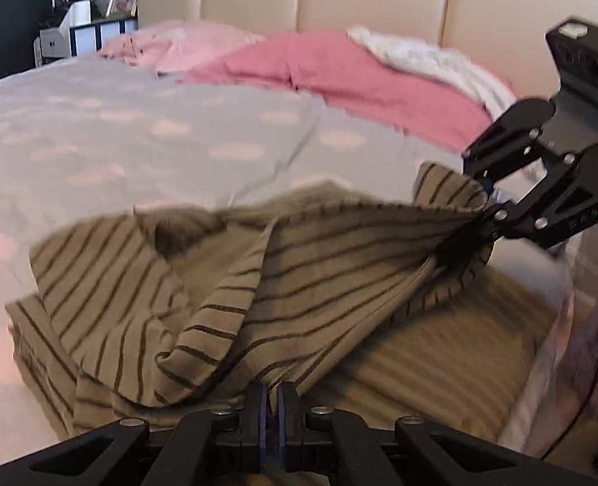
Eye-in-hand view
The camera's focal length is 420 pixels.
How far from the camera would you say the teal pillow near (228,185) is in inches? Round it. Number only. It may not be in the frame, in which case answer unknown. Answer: unknown
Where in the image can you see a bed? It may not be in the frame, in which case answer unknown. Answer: (60,154)
